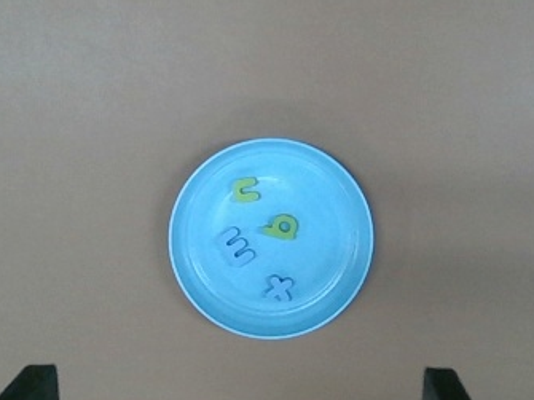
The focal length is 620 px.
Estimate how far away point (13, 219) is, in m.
0.619
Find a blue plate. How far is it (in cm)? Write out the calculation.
Position in the image: (271, 222)
Edge pixels: (169, 239), (373, 239)
Size in the image = 373 - 169 = 204 px
Real size: about 20.0 cm
Depth = focal length * real size / size in the image = 620 * 20.0 / 204 = 60.8 cm
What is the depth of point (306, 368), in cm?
64.3
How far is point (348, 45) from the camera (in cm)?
61.4
